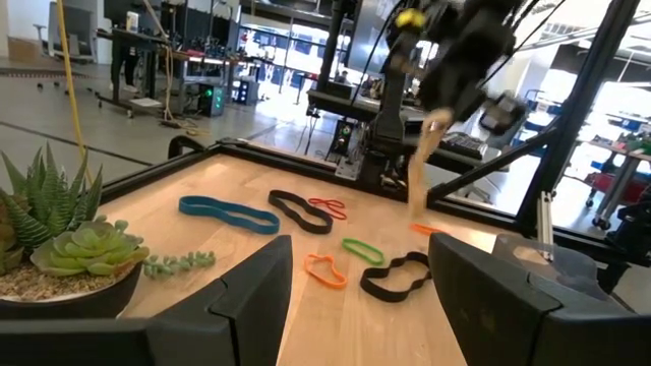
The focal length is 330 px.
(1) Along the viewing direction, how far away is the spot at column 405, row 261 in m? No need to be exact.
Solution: approx. 0.50 m
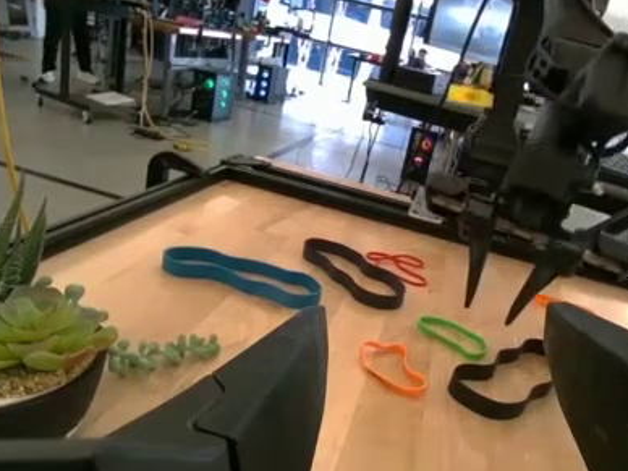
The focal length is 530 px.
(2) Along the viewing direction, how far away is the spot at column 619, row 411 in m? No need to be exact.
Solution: approx. 0.07 m
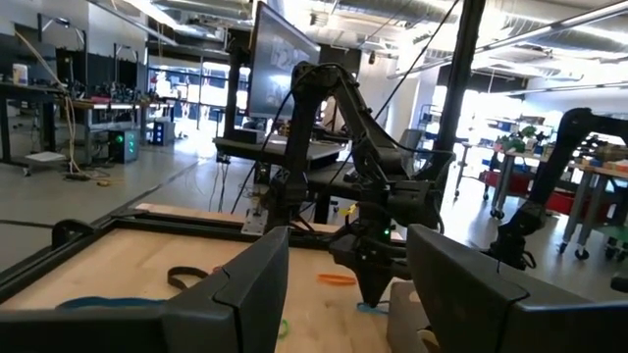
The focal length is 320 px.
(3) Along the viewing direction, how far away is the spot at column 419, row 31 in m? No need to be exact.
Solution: approx. 5.36 m
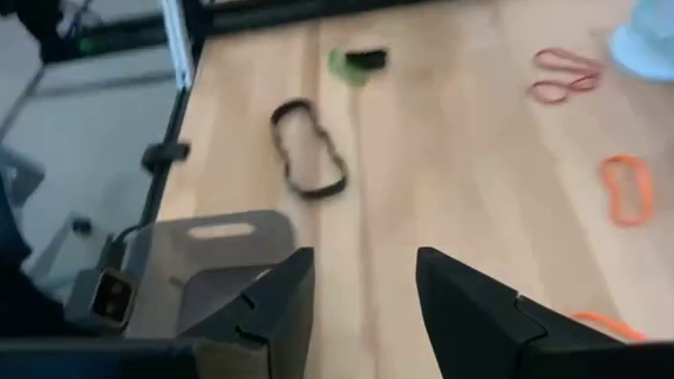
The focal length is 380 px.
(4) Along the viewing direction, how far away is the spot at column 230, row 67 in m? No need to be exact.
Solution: approx. 0.54 m
